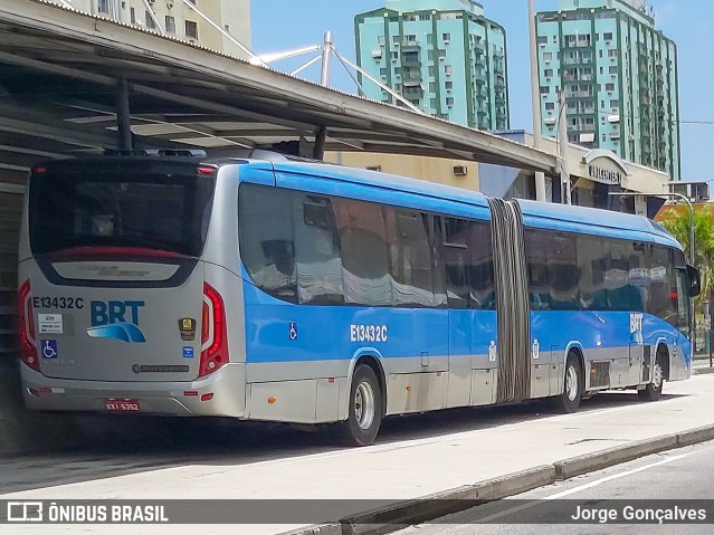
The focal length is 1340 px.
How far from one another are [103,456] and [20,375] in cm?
132

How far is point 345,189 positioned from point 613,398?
552 inches

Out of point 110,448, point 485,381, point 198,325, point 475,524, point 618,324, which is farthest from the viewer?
point 618,324

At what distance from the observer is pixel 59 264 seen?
47.8 feet

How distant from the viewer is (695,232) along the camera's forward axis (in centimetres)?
6198

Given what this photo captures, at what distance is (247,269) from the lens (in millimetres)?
14484

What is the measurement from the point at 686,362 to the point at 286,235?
16.2 metres

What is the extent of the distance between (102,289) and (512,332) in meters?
8.75

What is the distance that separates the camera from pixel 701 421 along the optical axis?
2030 cm

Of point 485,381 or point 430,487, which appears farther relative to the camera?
point 485,381

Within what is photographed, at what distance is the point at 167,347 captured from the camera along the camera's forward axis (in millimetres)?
14140

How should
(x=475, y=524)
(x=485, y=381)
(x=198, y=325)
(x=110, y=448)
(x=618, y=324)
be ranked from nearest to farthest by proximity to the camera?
(x=475, y=524) < (x=198, y=325) < (x=110, y=448) < (x=485, y=381) < (x=618, y=324)

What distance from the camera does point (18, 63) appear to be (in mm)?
15248

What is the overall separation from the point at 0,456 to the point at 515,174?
35031 millimetres

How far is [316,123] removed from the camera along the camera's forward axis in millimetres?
21422

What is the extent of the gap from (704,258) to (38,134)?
166 feet

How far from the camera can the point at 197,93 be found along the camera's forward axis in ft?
59.0

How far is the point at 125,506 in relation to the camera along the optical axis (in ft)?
34.8

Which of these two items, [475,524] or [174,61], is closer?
[475,524]

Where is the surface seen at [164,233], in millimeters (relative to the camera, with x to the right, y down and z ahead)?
(-2039, -356, 14234)

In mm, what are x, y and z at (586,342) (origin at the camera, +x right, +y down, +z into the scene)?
(4121, 1347, 24142)

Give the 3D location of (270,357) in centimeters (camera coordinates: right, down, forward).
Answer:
(-95, 100, 1476)

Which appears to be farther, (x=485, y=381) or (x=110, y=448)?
(x=485, y=381)
